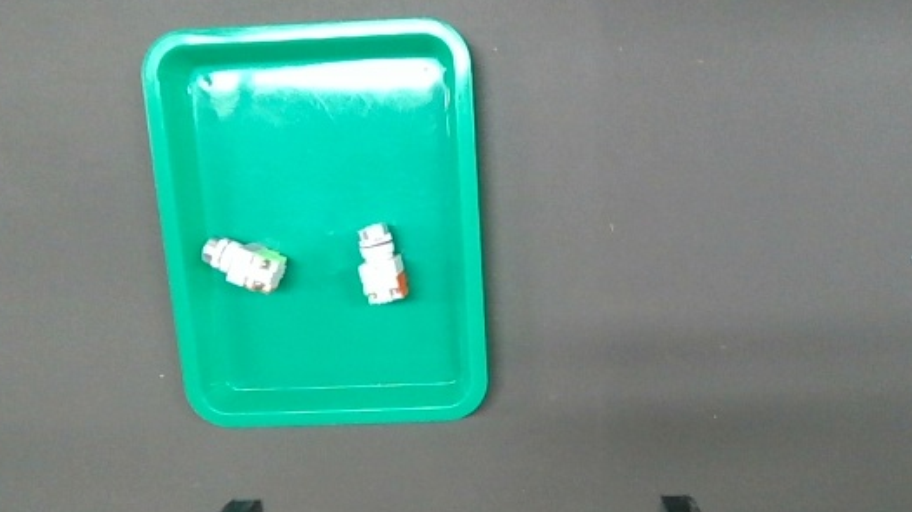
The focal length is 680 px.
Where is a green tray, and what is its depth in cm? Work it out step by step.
Location: (303, 134)
Edges: (304, 26), (326, 424)
Apparent span = sqrt((326 - 304)^2 + (424 - 26)^2) = 399 px
Real span ≈ 33.2 cm
Distance from the camera = focal length * real span / apparent span = 680 * 33.2 / 399 = 56.6 cm
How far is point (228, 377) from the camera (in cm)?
60.7
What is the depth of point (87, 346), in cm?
61.0
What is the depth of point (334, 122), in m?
0.57
